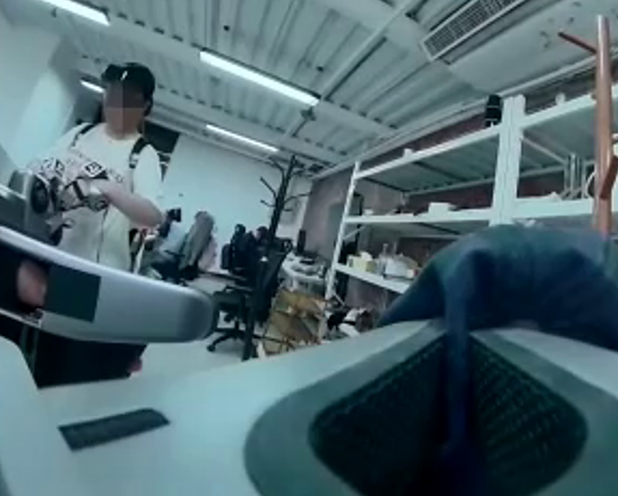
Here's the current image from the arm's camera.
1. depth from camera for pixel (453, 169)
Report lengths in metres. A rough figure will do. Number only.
2.05
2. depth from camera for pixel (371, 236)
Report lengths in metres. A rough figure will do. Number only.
3.65
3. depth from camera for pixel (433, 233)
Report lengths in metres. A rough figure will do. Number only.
2.49
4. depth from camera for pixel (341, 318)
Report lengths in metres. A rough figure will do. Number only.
2.77
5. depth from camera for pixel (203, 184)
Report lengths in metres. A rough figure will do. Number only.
6.59
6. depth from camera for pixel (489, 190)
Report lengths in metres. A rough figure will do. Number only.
2.11
